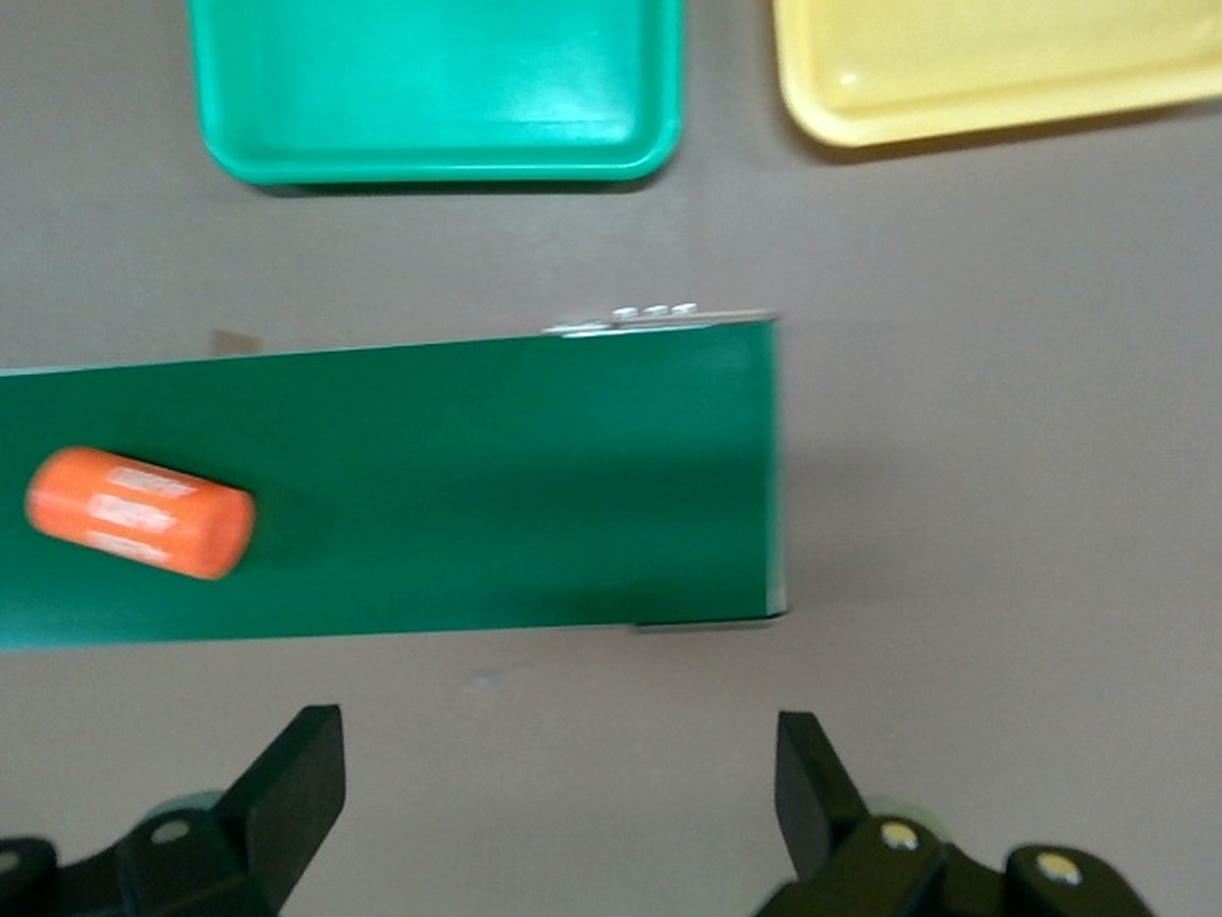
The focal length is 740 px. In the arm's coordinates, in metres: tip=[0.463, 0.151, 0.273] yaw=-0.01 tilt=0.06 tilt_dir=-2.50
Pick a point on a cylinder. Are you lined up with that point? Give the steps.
Cylinder: at (140, 512)
Where the gripper would land: (611, 516)
Error right in the image ≈ -0.223 m
Error up in the image ≈ 0.009 m
Image right, in the arm's axes = (cos(yaw), sin(yaw)) = (cos(-0.01), sin(-0.01)) = (1.000, -0.010)
Image up, in the arm's axes = (-sin(yaw), cos(yaw)) = (0.010, 1.000)
Move = error right × image right + error up × image up = -0.223 × (1.000, -0.010) + 0.009 × (0.010, 1.000) = (-0.223, 0.011) m
New position = tip + move = (0.463, 0.151) + (-0.223, 0.011) = (0.240, 0.162) m
Length of the move = √((-0.223)² + 0.011²) = 0.223 m
Lined up (within 0.02 m)? 0.223 ≥ 0.02, so no
